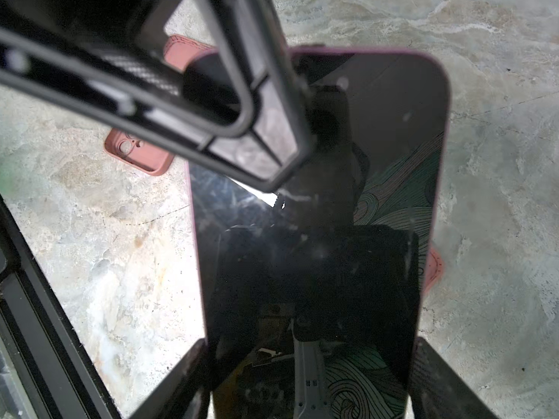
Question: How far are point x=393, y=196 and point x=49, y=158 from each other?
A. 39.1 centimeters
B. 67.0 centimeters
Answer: A. 39.1 centimeters

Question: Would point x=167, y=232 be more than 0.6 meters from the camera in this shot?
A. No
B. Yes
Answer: A. No

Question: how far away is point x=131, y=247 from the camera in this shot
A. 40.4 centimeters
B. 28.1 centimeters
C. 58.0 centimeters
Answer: B. 28.1 centimeters

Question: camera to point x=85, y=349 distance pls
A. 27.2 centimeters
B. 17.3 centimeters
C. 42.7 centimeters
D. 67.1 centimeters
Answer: A. 27.2 centimeters

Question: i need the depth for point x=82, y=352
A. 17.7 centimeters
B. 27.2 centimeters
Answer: B. 27.2 centimeters

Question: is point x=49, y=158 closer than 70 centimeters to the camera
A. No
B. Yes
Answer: B. Yes

